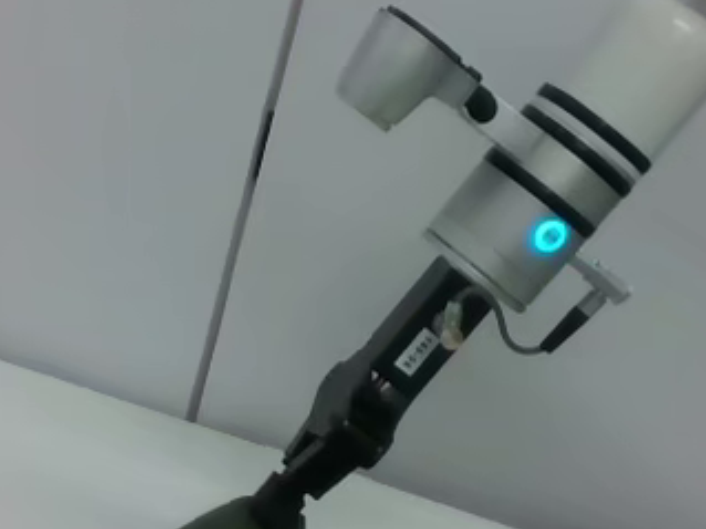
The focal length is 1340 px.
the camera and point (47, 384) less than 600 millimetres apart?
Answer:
No.
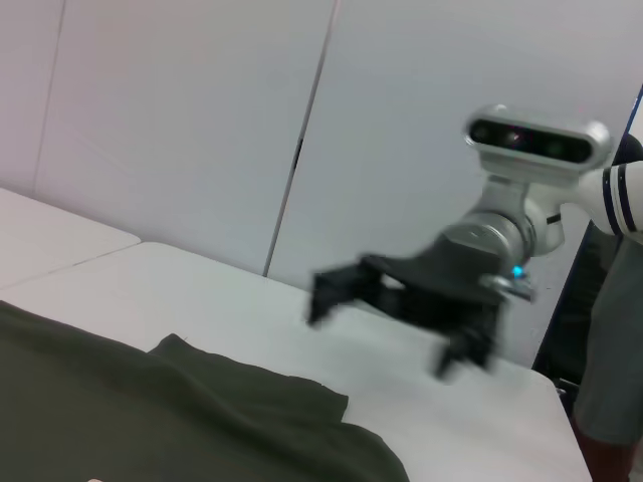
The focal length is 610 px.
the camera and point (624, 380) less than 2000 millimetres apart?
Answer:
Yes.
